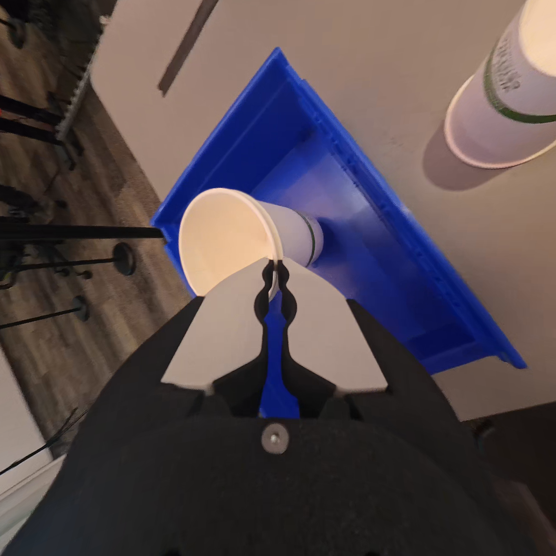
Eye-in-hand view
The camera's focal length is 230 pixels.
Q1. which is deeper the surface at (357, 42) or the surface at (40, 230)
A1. The surface at (40, 230)

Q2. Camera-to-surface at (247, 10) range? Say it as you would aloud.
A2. Two hundred eighty-five millimetres

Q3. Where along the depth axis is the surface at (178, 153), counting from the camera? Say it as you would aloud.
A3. Three hundred sixty-eight millimetres

